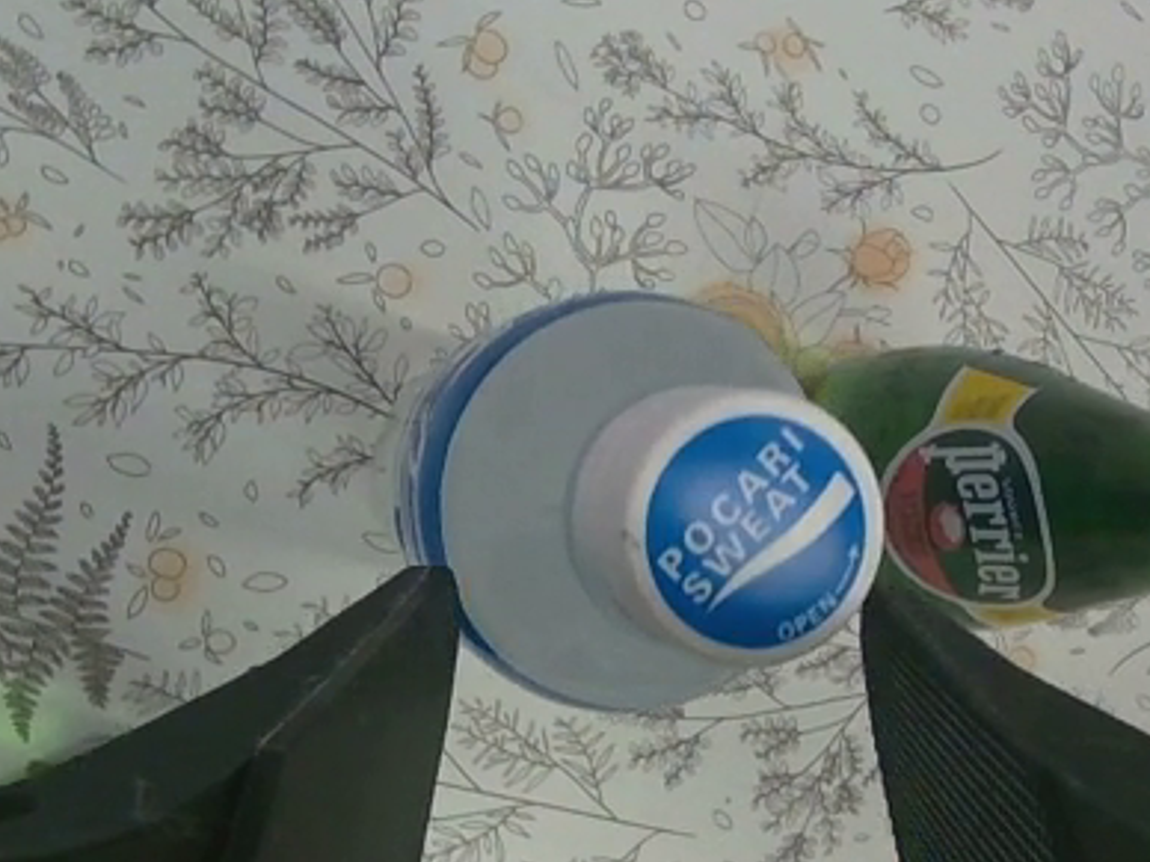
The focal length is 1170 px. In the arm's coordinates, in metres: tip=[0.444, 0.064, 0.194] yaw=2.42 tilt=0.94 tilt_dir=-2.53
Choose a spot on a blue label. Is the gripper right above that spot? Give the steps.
Blue label: at (754, 513)
Spot straight below the gripper: (650, 598)
Gap right in the picture ~ 0.001 m
Gap up in the picture ~ 0.012 m
Picture right, in the arm's axes = (cos(yaw), sin(yaw)) = (cos(2.42), sin(2.42)) = (-0.751, 0.661)
Picture up, in the arm's axes = (-sin(yaw), cos(yaw)) = (-0.661, -0.751)
Move = gap right * picture right + gap up * picture up = 0.001 * (-0.751, 0.661) + 0.012 * (-0.661, -0.751) = (-0.009, -0.008) m
Goal = tip + move = (0.444, 0.064) + (-0.009, -0.008) = (0.435, 0.056) m
Distance to move = sqrt((-0.009)**2 + (-0.008)**2) = 0.012 m
Lined up (within 0.02 m)? 0.012 < 0.02, so yes
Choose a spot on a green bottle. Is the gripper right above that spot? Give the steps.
Green bottle: at (1044, 499)
Spot straight below the gripper: (650, 598)
Gap right in the picture ~ 0.085 m
Gap up in the picture ~ 0.012 m
Picture right, in the arm's axes = (cos(yaw), sin(yaw)) = (cos(2.42), sin(2.42)) = (-0.751, 0.661)
Picture up, in the arm's axes = (-sin(yaw), cos(yaw)) = (-0.661, -0.751)
Move = gap right * picture right + gap up * picture up = 0.085 * (-0.751, 0.661) + 0.012 * (-0.661, -0.751) = (-0.072, 0.047) m
Goal = tip + move = (0.444, 0.064) + (-0.072, 0.047) = (0.372, 0.111) m
Distance to move = sqrt((-0.072)**2 + 0.047**2) = 0.086 m
Lined up (within 0.02 m)? 0.086 >= 0.02, so no
